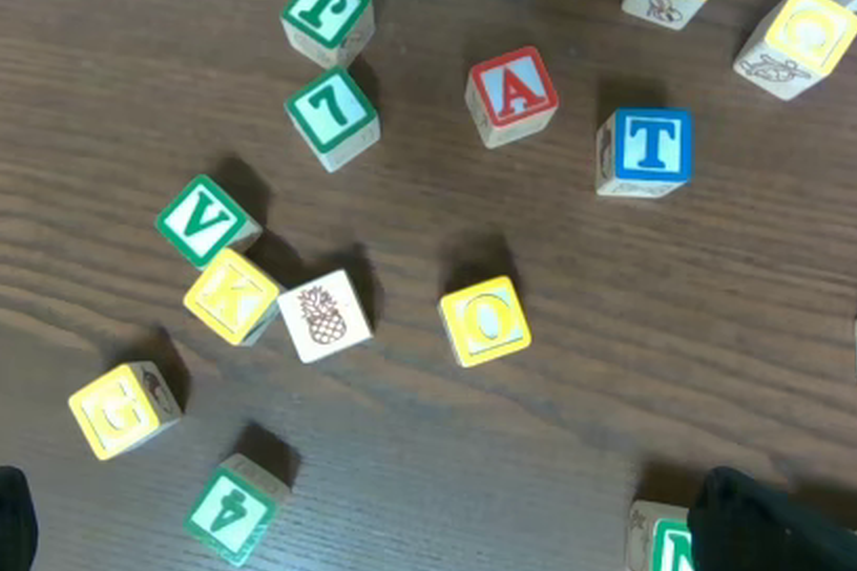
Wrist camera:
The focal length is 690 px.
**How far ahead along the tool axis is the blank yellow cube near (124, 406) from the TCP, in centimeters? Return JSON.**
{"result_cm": 15.6}

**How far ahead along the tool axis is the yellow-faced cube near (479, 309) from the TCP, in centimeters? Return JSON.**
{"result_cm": 16.8}

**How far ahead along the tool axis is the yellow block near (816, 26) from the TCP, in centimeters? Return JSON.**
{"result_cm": 22.2}

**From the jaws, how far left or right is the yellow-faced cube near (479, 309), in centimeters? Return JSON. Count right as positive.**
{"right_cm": 5.0}

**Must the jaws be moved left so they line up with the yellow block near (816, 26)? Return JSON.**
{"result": false}

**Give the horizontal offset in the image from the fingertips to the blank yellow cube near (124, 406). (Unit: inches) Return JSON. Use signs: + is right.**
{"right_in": -3.7}

